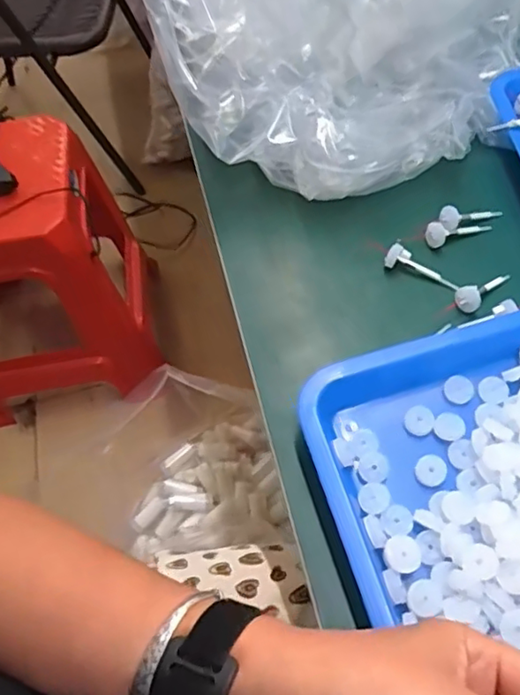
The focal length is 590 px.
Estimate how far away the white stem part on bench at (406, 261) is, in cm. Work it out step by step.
Opposite edges: (393, 243), (455, 290)
Physical size: about 6.5 cm
Size in the image = sqrt((455 - 393)^2 + (290 - 243)^2) = 78 px
Distance = focal length * physical size / size in the image = 590 * 6.5 / 78 = 49.2 cm
